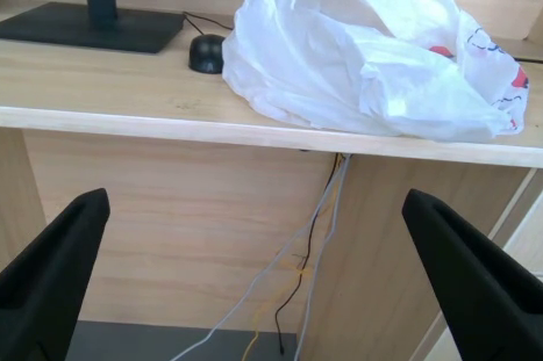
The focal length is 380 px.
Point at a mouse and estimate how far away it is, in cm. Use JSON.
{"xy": [206, 58], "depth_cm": 44.1}
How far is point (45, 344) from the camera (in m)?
0.086
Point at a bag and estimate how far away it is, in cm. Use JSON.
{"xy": [374, 67], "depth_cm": 23.1}
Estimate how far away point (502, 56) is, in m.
0.385
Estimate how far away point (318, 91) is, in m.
0.311
